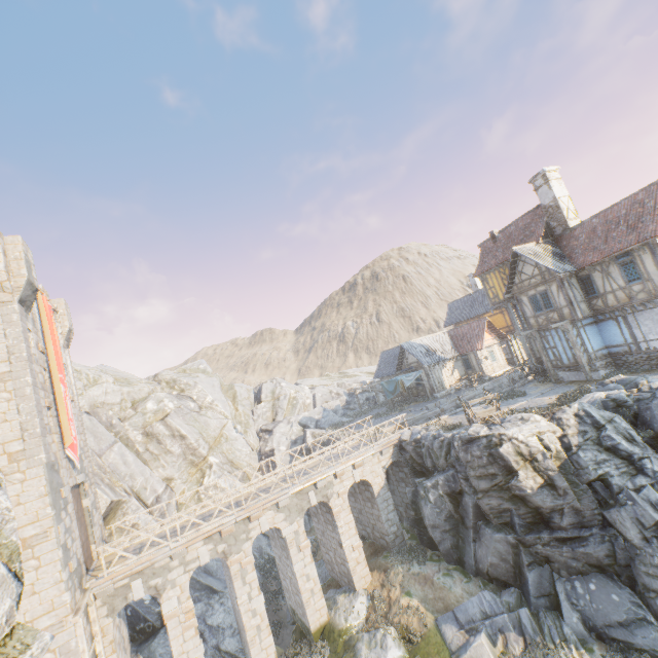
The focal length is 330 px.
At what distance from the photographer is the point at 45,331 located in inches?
619

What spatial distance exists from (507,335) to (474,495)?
23991 mm

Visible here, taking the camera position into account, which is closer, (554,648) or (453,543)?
(554,648)

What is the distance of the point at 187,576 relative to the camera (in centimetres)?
1527

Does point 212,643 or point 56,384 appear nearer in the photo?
point 56,384

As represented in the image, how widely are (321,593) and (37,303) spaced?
821 inches

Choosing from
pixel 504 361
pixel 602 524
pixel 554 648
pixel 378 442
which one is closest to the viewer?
pixel 554 648

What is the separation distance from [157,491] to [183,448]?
4.84m

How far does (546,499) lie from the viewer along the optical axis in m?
14.6

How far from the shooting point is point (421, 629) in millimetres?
15195

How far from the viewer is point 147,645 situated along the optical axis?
647 inches

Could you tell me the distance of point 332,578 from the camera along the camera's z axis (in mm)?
21109

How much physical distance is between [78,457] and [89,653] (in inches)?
308

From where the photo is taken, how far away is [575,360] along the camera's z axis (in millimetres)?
22094

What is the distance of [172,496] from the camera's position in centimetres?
2716

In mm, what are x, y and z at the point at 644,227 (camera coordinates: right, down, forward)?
(17001, -5464, 17750)

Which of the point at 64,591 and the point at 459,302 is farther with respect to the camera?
the point at 459,302

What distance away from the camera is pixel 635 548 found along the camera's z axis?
41.6 ft

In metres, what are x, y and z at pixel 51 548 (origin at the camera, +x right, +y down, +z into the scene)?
(-9.90, 7.84, 11.75)

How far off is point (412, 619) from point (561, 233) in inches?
1011

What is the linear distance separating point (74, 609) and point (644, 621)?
807 inches

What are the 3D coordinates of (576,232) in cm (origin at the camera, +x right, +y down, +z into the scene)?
(1691, -657, 2250)

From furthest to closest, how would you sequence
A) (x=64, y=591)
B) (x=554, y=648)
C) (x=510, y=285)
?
1. (x=510, y=285)
2. (x=554, y=648)
3. (x=64, y=591)
